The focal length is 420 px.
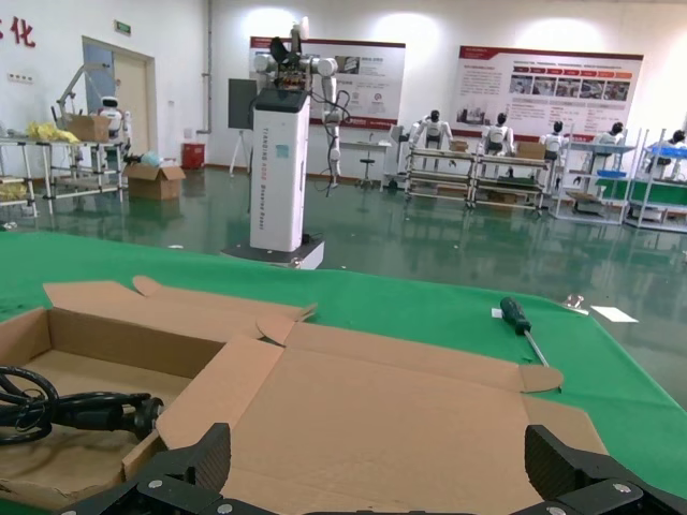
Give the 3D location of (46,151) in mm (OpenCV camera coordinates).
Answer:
(-3126, -1131, 4344)

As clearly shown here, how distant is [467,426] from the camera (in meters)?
0.375

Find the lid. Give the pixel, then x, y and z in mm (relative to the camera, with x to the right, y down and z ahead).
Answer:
(407, 417), at (56, 143, 380)

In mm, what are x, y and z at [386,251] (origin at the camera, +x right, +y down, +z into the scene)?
(366, -74, 3752)

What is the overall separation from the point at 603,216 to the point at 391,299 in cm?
586.2

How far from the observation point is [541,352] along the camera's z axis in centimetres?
58.4

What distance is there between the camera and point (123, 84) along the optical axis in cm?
588.1

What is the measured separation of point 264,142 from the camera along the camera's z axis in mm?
2476

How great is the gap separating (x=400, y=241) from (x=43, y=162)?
12.986 feet

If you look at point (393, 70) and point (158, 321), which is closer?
point (158, 321)

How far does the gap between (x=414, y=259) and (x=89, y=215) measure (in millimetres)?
3319

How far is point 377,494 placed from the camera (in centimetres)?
29.3

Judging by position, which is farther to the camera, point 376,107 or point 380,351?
point 376,107

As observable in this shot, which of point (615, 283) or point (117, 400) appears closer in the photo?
point (117, 400)

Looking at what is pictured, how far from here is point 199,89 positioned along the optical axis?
6.958 m

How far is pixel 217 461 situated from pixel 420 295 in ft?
2.112

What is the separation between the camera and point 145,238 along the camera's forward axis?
146.55 inches

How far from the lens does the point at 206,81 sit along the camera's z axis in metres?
6.996
